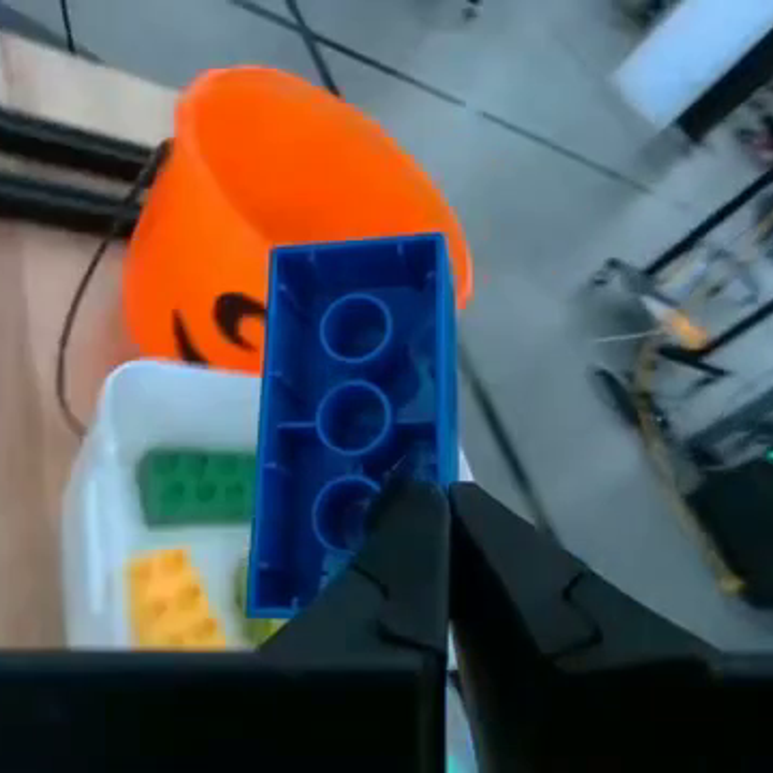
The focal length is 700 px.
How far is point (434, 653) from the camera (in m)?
0.059
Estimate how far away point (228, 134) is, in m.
0.378
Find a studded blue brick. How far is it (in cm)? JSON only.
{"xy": [359, 376], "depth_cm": 12.0}
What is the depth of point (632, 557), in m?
2.233
